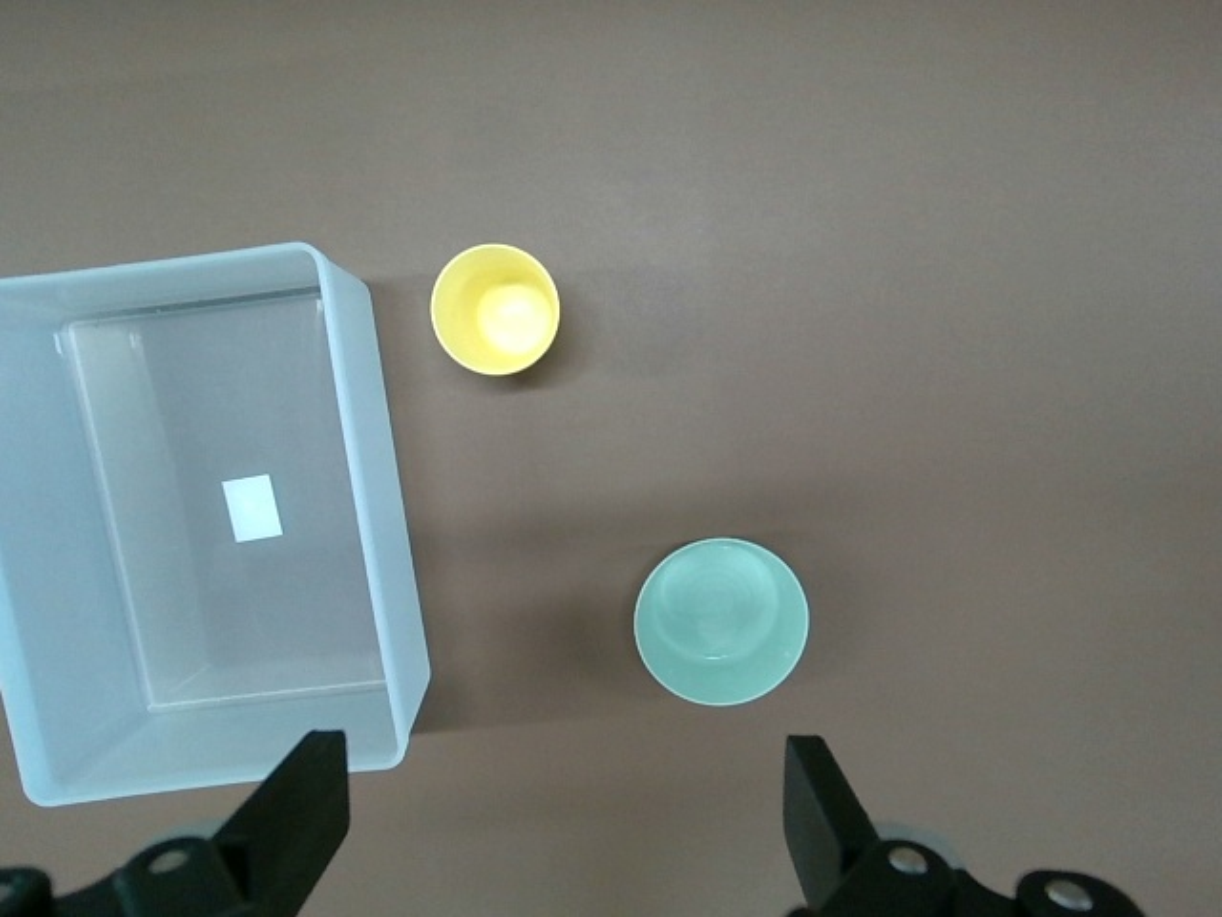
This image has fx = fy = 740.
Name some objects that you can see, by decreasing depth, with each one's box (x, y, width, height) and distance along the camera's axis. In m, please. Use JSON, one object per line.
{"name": "teal bowl", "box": [634, 539, 176, 166], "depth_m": 0.559}
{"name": "light blue plastic bin", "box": [0, 243, 430, 561], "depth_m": 0.546}
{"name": "yellow cup", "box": [432, 245, 127, 131], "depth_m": 0.515}

